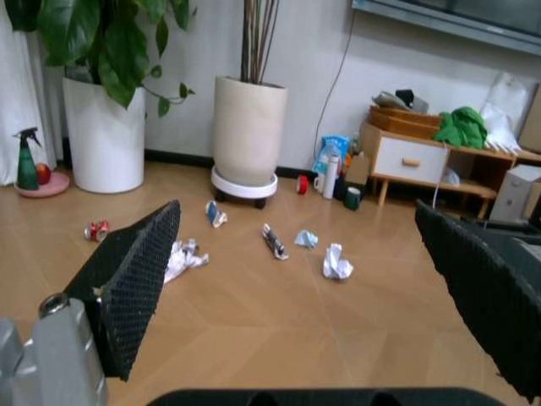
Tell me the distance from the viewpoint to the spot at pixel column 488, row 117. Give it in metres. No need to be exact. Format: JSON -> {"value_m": 2.1}
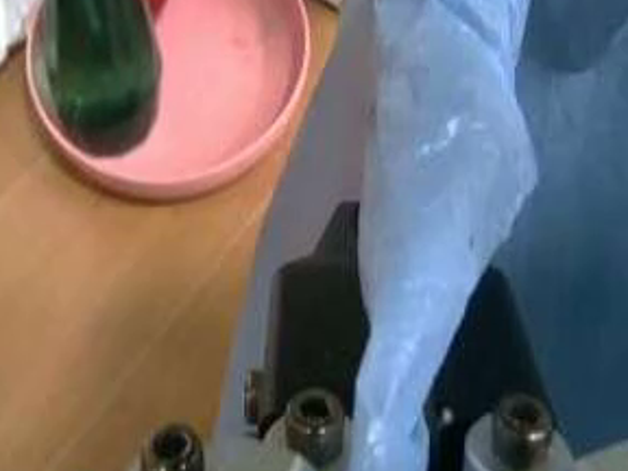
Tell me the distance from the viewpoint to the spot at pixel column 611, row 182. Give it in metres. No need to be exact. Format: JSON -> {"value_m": 0.2}
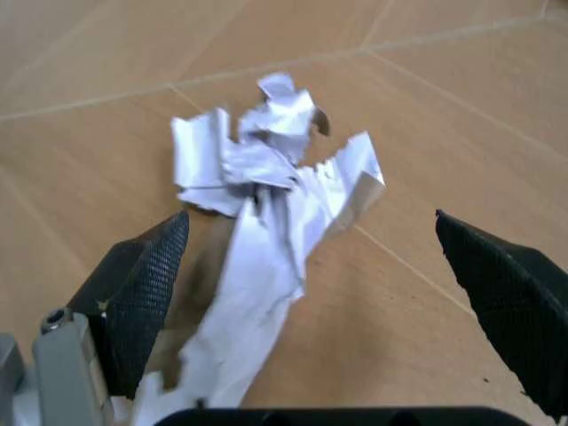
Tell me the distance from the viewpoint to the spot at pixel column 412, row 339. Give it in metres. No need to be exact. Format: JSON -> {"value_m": 0.2}
